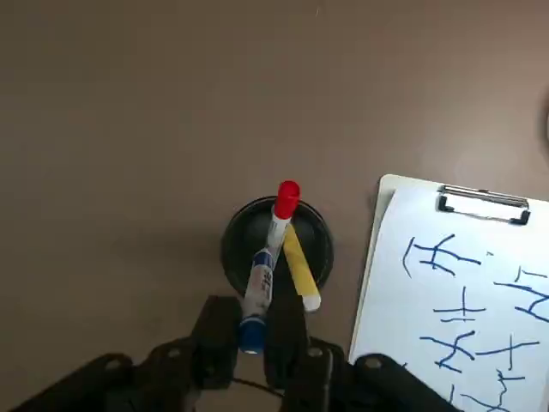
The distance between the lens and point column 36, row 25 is 357 millimetres.
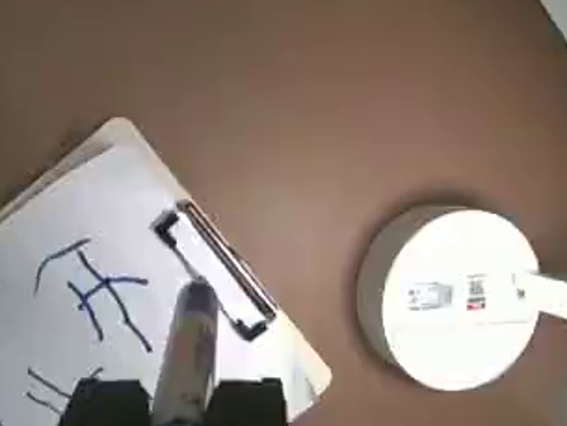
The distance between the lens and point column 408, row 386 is 500 millimetres.
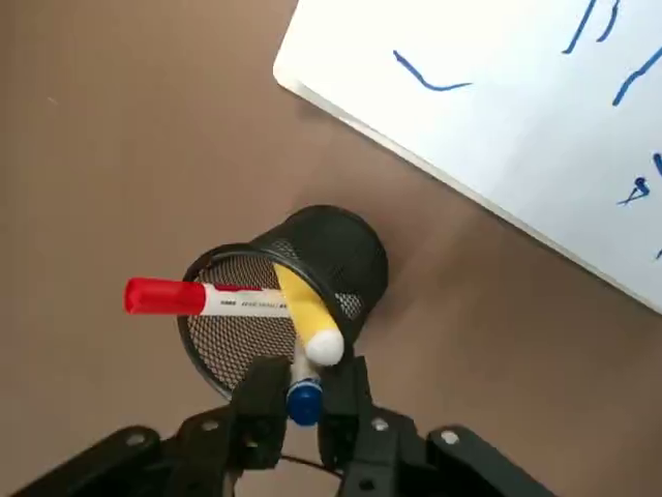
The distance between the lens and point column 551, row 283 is 225 millimetres.
